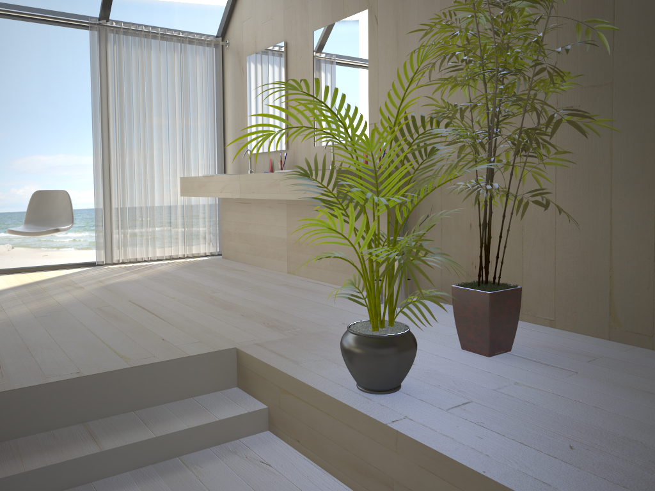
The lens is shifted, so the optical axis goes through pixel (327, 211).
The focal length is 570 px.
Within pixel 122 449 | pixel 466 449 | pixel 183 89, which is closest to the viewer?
pixel 466 449

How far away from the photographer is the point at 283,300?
3403 mm

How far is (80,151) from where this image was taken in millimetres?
14152

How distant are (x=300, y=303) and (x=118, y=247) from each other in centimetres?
233

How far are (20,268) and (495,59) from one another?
4130 millimetres

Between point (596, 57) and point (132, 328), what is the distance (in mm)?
2480

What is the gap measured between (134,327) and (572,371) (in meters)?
1.97

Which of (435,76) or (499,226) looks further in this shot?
(435,76)

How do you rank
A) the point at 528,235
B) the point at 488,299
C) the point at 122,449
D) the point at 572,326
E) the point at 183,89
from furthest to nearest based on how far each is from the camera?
the point at 183,89 → the point at 528,235 → the point at 572,326 → the point at 488,299 → the point at 122,449

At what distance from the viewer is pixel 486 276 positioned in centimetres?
234

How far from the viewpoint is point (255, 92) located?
196 inches

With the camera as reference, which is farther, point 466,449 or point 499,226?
point 499,226

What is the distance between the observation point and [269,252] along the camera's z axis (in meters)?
4.64

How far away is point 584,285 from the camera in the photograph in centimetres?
255

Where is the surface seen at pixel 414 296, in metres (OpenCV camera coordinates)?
(0.29, 0.28, 1.88)

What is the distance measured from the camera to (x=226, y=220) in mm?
5291

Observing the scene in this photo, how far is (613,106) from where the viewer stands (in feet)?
7.93

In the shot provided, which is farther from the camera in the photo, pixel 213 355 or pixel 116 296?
pixel 116 296

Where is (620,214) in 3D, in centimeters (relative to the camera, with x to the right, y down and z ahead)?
(125, 1, 241)

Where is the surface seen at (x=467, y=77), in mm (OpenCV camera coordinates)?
(573, -552, 2321)

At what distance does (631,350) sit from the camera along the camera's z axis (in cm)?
231

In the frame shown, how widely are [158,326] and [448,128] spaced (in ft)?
6.15

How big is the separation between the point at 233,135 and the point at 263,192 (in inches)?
67.9
